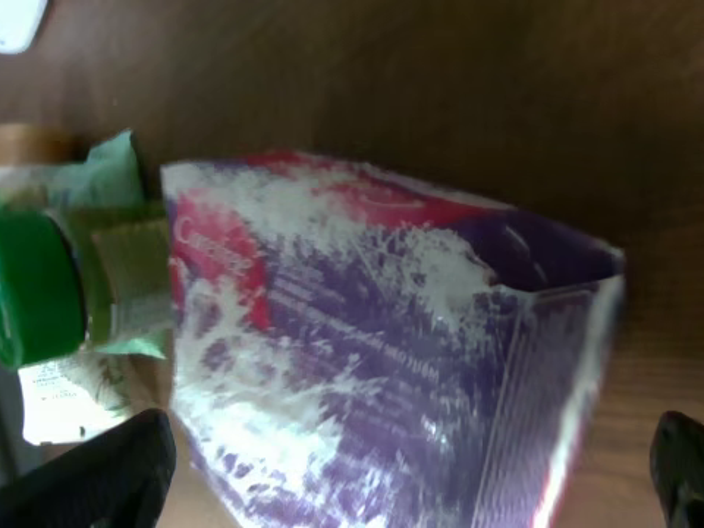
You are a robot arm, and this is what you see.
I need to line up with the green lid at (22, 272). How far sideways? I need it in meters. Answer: Left 0.150 m
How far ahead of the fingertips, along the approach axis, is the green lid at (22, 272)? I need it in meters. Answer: 0.092 m
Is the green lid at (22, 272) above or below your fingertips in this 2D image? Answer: Above
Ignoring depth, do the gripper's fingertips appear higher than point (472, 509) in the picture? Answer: Yes
